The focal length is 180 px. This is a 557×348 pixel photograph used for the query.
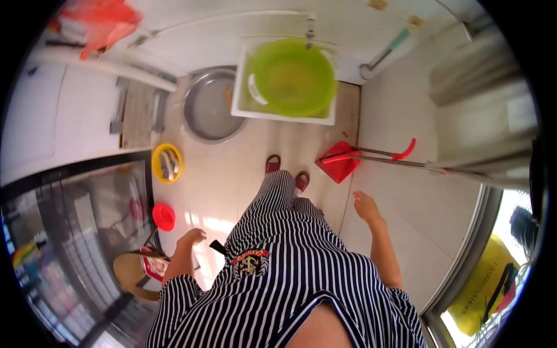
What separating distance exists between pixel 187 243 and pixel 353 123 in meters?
1.230

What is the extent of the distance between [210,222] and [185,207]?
25.4 cm

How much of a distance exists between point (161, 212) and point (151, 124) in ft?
2.736

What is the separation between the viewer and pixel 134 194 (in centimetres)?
137.8

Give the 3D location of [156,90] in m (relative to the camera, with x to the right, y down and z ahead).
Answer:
(-0.895, -0.697, 1.047)

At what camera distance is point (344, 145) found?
3.612 feet

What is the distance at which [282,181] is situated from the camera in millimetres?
761

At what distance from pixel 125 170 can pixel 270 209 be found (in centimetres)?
161.6

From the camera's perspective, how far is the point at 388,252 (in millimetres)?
342

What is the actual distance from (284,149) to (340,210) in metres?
0.624

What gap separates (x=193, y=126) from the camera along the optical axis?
1148 mm

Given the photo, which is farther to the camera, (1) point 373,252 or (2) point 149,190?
(2) point 149,190

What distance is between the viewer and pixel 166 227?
1.485 meters

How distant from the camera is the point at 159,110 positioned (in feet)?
3.868

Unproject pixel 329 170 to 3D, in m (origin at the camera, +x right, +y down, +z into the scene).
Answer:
(0.410, -0.065, 1.196)

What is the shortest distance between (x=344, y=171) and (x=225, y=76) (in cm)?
107.1

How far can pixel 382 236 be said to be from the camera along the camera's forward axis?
1.222 feet

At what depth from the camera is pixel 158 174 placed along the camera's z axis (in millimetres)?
1218

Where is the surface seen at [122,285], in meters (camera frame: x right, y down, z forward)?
(-1.306, 0.932, 0.922)
